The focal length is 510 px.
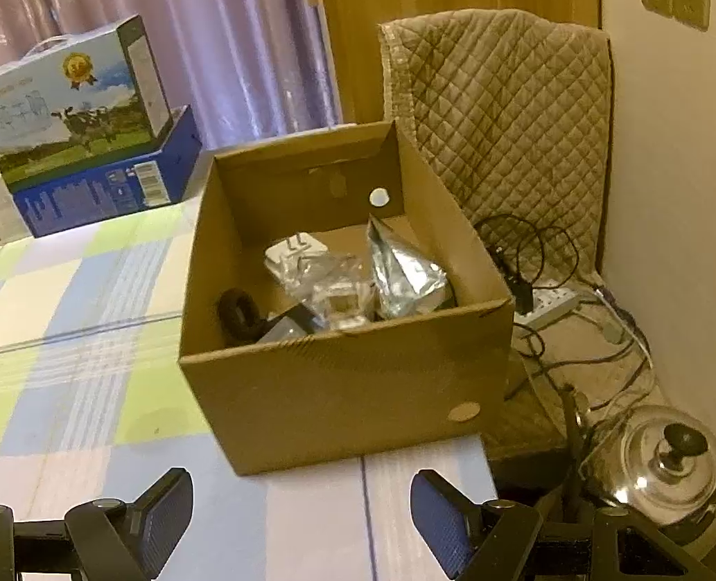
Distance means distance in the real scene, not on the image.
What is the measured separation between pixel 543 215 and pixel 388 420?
724mm

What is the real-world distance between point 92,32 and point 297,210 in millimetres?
414

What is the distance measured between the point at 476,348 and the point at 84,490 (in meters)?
0.34

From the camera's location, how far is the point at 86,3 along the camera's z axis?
1.37 metres

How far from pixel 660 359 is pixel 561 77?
1.695 ft

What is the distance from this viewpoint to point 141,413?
443 millimetres

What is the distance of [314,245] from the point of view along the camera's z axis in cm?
56.6

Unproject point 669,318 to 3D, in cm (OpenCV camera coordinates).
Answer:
(53.4, 3.2, 77.3)

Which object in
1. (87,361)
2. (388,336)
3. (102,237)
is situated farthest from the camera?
(102,237)

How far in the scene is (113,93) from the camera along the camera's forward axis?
63.7 centimetres

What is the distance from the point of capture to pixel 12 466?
1.314 ft

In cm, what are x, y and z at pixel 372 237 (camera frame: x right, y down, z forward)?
(1.5, -5.2, 50.8)

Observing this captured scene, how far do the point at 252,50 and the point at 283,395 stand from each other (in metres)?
1.51

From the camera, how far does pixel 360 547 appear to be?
32.3cm

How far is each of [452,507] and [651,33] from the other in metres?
0.86

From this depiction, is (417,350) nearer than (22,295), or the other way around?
(417,350)

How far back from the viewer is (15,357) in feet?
1.74

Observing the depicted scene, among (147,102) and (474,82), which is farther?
(474,82)

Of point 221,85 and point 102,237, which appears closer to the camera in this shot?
point 102,237

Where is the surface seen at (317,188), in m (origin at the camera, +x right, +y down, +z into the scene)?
(-0.045, -0.120, 0.599)

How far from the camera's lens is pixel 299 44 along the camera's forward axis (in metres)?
1.53

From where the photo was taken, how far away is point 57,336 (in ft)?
1.80

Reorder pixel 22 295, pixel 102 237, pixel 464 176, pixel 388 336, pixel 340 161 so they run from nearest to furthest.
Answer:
pixel 388 336
pixel 340 161
pixel 22 295
pixel 102 237
pixel 464 176
